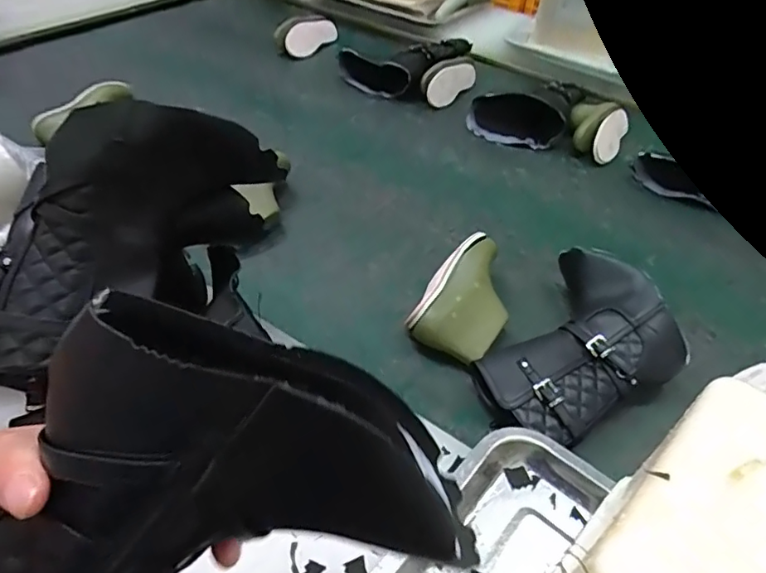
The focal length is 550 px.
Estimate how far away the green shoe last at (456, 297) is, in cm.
62.5
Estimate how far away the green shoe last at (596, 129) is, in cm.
95.2
